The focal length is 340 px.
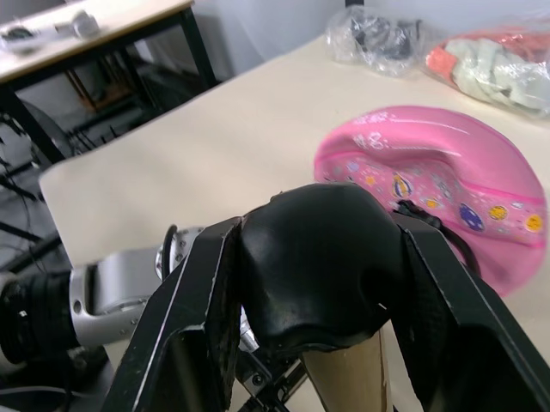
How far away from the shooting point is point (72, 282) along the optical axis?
0.825 ft

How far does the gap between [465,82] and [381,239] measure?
55.6cm

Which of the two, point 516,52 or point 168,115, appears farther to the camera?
point 168,115

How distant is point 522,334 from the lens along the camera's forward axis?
5.8 centimetres

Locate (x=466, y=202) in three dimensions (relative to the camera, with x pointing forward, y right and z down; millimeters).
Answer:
(259, 148, -1)

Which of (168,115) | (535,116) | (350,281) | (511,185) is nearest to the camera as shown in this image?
(350,281)

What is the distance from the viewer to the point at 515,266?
0.796ft

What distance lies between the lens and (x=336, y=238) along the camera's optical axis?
74mm

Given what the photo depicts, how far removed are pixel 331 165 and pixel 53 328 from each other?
10.41 inches

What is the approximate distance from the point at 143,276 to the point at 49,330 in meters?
0.075

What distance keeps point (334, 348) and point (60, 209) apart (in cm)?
61.2

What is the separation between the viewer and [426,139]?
0.258m

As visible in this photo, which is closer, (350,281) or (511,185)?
(350,281)

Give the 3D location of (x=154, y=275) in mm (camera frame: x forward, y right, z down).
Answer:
(260, -94, 56)

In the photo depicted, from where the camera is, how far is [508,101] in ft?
1.547

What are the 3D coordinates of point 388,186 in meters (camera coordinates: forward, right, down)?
(0.315, 0.106, -0.016)

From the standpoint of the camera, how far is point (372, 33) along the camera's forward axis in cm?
67.2

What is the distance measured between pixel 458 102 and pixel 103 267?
1.787 ft

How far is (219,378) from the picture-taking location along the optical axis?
6.5 centimetres

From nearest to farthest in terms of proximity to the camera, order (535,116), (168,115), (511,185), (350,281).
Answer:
(350,281) < (511,185) < (535,116) < (168,115)

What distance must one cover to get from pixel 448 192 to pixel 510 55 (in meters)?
0.371

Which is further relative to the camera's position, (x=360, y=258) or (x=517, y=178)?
(x=517, y=178)

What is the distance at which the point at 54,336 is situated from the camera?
24.4 cm
